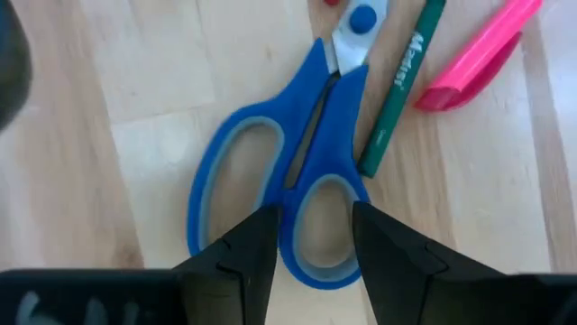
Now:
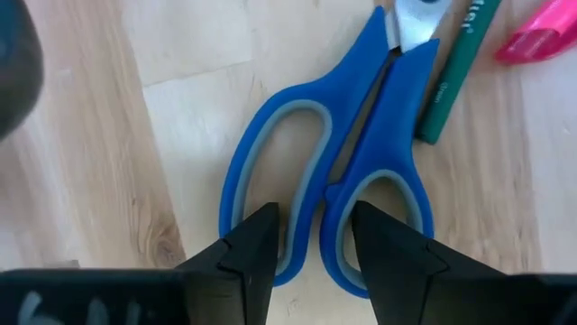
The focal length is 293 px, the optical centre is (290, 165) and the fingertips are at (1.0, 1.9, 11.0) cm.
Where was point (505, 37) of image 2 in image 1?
[422, 91]
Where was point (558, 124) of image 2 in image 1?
[466, 160]
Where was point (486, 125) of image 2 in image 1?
[412, 160]
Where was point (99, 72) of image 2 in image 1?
[69, 110]
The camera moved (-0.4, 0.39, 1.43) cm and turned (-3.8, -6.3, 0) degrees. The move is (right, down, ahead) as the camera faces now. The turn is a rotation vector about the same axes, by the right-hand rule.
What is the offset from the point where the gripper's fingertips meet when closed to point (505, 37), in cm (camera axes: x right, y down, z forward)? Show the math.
Match in image 1: (422, 91)
Lens distortion: small
Without the rotation = (422, 91) rotated by (3.8, 6.3, 0) degrees = (466, 65)
Shift in x = 466 - 505 = -39 px
Pixels from centre = 466 - 290 = 176 px
Depth = (focal length * move right - pixels from centre * move ahead) / shift = (293 * (-0.4) - 176 * 1.43) / (-39) = (-117.2 - 251.68) / (-39) = -368.88 / (-39) = 9.5 cm
Right of the camera = (x - centre x) * depth / focal length = (505 - 290) * 9.5 / 293 = 7.0 cm
Down from the camera = (y - centre y) * depth / focal length = (37 - 165) * 9.5 / 293 = -4.2 cm
Offset = (right, down, depth) - fingertips = (7.0, -4.2, 9.5) - (1.0, 1.9, 11.0) = (6.0, -6.1, -1.5) cm
Would the fingertips close on that exact spot? no
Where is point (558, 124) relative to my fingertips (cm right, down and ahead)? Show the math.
Match in image 1: (466, 160)
Lens distortion: small
Without the rotation = (466, 160) rotated by (3.8, 6.3, 0) degrees = (514, 139)
Shift in x = 514 - 558 = -44 px
Pixels from centre = 514 - 290 = 224 px
Depth = (focal length * move right - pixels from centre * move ahead) / shift = (293 * (-0.4) - 224 * 1.43) / (-44) = (-117.2 - 320.32) / (-44) = -437.52 / (-44) = 9.9 cm
Right of the camera = (x - centre x) * depth / focal length = (558 - 290) * 9.9 / 293 = 9.1 cm
Down from the camera = (y - centre y) * depth / focal length = (124 - 165) * 9.9 / 293 = -1.4 cm
Offset = (right, down, depth) - fingertips = (9.1, -1.4, 9.9) - (1.0, 1.9, 11.0) = (8.1, -3.3, -1.1) cm
Would the fingertips close on that exact spot? no
